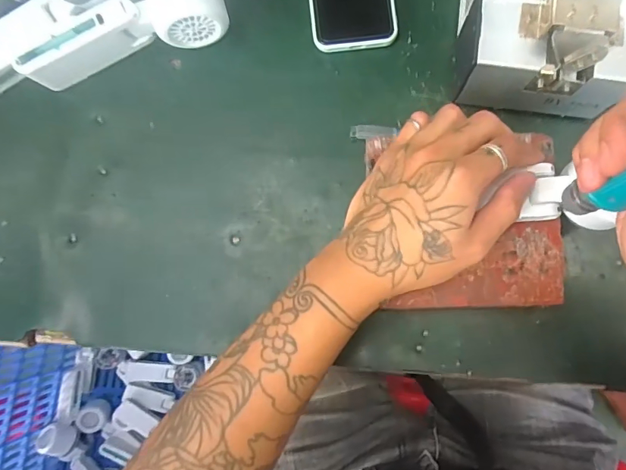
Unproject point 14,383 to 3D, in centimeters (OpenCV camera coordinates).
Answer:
(-55.6, 27.7, 94.8)

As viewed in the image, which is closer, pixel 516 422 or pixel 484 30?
pixel 484 30

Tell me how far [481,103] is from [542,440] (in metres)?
0.37

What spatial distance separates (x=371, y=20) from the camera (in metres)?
0.38

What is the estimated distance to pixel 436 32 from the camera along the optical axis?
15.05 inches

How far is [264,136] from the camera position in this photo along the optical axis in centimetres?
39.2

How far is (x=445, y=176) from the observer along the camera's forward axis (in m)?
0.26

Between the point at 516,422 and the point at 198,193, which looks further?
the point at 516,422

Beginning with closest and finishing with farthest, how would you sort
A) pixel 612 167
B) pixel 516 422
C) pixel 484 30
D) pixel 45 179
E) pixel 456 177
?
pixel 612 167 → pixel 456 177 → pixel 484 30 → pixel 45 179 → pixel 516 422

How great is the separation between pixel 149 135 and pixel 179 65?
0.07m

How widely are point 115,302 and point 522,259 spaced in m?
0.32

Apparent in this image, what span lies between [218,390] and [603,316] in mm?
293

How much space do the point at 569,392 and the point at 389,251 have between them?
0.36 metres

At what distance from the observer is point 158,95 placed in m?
0.40

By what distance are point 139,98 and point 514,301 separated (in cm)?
35.0

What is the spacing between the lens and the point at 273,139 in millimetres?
391

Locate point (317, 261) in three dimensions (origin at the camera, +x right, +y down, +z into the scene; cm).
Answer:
(0.5, 1.7, 30.3)

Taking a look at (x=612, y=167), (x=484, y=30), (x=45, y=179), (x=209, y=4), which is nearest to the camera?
(x=612, y=167)

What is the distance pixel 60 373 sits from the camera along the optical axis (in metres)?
1.07

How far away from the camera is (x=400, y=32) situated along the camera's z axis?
38.3cm

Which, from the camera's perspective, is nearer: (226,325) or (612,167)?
(612,167)

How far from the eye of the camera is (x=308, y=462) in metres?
0.50

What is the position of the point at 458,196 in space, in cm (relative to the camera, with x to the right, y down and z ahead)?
(8.7, -2.3, 25.7)
